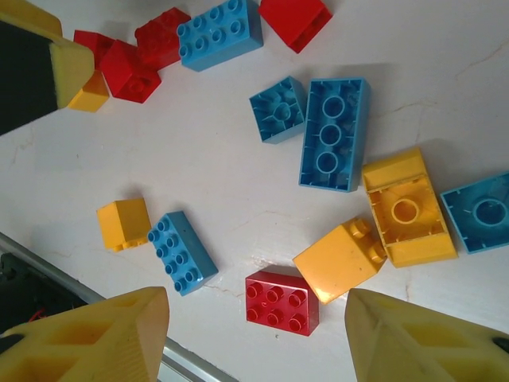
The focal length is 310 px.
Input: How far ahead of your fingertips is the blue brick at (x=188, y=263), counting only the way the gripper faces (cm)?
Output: 12.8
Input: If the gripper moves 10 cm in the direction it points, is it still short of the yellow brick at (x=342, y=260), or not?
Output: No.
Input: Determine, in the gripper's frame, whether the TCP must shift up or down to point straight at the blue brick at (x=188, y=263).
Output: down
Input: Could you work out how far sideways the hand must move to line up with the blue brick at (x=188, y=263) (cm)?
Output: 5.5 to the left
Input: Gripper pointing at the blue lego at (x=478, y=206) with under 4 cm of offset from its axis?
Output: No.
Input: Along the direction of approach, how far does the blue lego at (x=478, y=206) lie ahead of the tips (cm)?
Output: 6.1
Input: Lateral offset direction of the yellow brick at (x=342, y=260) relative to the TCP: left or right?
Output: right
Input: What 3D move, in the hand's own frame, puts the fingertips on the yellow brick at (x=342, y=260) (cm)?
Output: 4.7 to the right; 3.9 down; 6.8 forward
